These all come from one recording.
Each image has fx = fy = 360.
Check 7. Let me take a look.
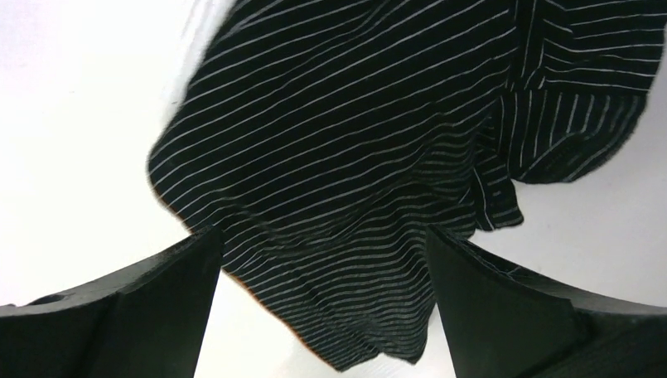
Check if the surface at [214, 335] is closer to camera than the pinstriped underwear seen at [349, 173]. Nope.
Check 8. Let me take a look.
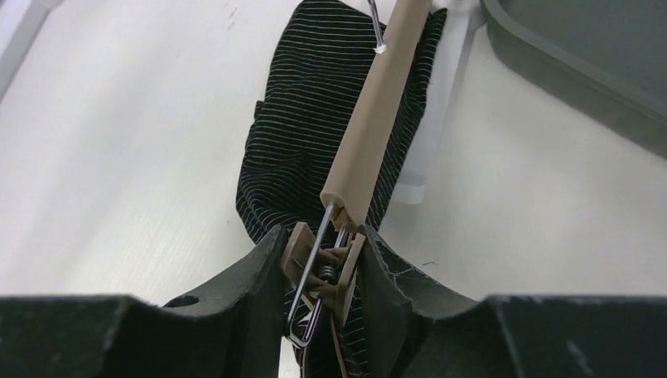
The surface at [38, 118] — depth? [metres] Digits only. 0.382
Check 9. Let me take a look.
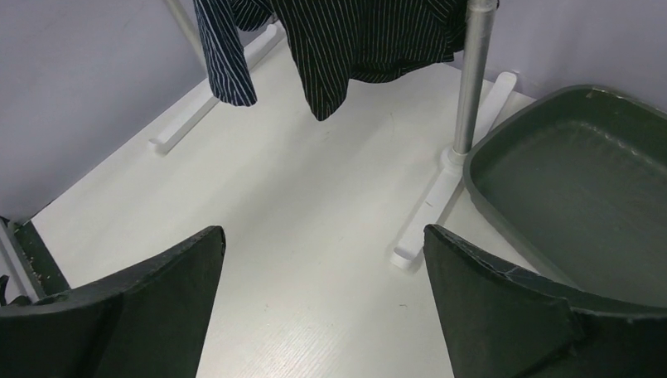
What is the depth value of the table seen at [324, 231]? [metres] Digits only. 0.516
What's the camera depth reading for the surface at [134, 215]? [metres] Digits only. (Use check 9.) 0.593
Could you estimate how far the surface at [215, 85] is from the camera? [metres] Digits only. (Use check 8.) 0.344
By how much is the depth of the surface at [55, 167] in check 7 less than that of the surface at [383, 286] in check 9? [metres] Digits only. 0.289
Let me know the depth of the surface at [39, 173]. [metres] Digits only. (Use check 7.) 0.174
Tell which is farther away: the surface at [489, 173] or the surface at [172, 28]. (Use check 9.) surface at [172, 28]
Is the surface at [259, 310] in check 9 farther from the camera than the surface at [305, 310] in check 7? Yep.
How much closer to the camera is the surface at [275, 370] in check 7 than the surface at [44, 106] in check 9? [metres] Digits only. 0.346
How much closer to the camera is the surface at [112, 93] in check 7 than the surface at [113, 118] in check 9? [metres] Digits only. 0.571
